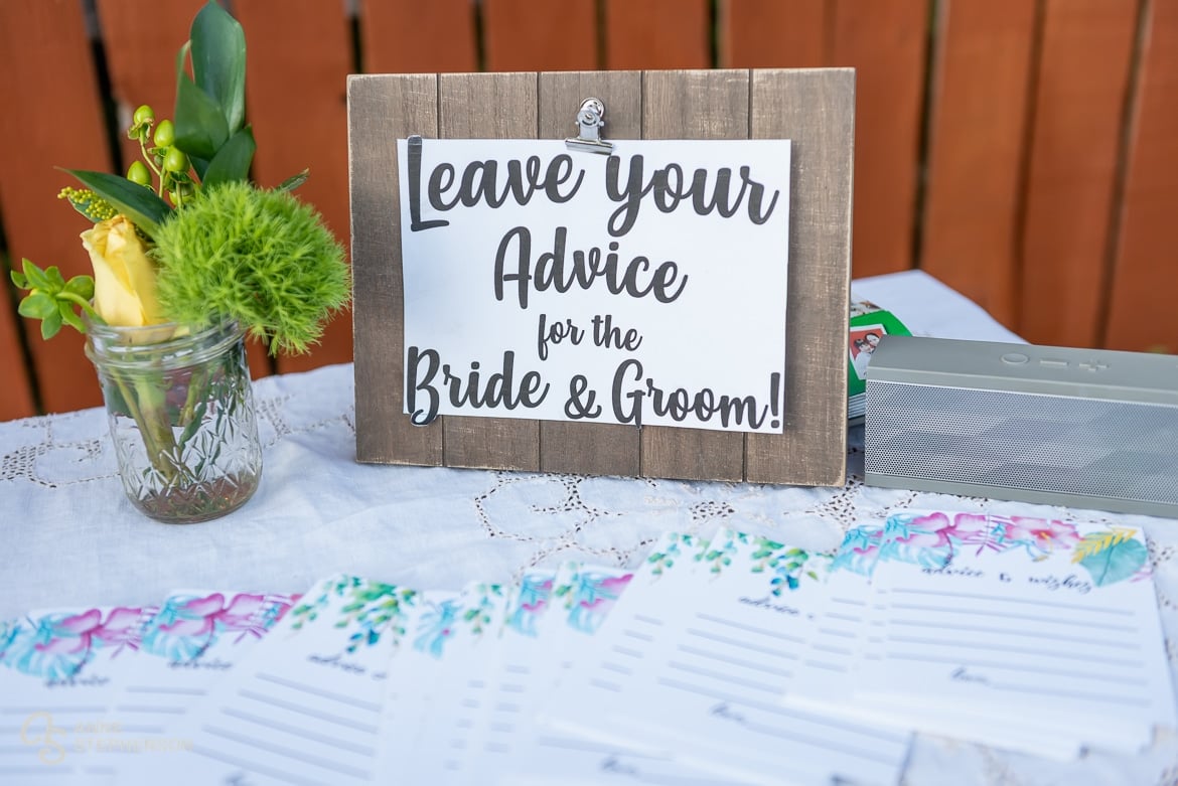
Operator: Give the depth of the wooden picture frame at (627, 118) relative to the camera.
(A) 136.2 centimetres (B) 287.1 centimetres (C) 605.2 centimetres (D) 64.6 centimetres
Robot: D
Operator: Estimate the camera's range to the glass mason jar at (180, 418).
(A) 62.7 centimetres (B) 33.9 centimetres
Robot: A
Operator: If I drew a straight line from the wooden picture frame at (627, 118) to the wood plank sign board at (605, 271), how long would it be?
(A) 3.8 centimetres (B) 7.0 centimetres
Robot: B
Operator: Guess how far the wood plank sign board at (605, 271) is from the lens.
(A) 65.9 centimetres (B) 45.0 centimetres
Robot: A
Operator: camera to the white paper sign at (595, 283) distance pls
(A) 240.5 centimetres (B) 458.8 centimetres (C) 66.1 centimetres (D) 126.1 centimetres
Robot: C
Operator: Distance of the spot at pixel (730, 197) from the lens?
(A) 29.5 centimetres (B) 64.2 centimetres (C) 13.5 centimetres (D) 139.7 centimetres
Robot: B
